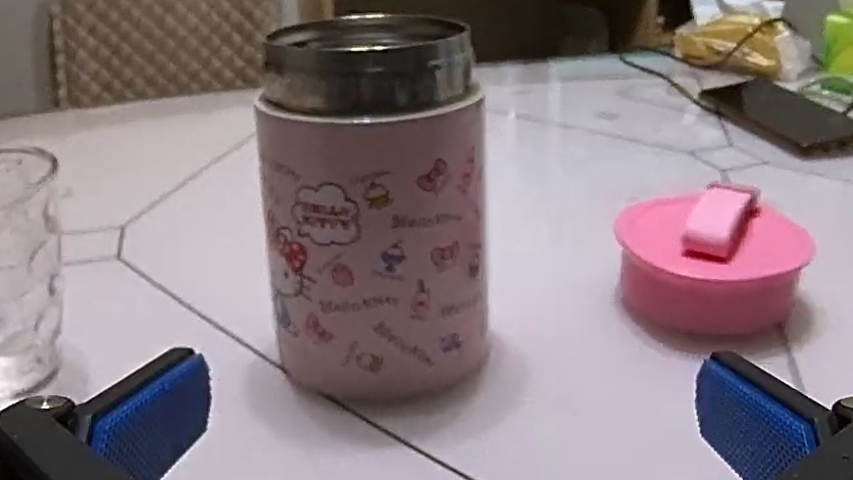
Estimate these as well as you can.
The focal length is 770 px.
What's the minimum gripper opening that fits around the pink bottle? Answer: about 7.8 centimetres
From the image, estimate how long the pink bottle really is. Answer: about 14.7 centimetres
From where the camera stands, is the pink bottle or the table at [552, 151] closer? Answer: the pink bottle
